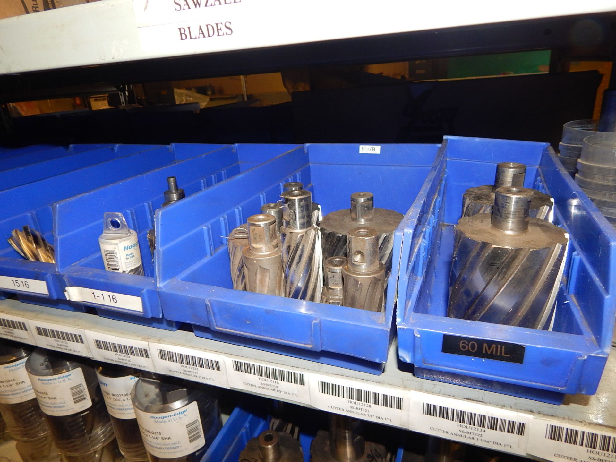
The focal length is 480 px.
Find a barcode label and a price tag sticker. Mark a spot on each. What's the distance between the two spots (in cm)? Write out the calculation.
Barcode label: pixel (475, 419), depth ≈ 24.2 cm
Price tag sticker: pixel (470, 423), depth ≈ 24.4 cm
Difference across the image ≈ 0.3 cm
Depth difference = 24.4 - 24.2 = 0.2 cm
Distance = √(difference across the image² + depth difference²) = √(0.3² + 0.2²) = 0.4 cm
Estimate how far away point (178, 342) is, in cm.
29.8
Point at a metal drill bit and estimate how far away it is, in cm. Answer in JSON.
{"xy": [506, 264], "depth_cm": 24.9}
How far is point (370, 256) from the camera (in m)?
0.270
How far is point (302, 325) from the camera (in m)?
0.248
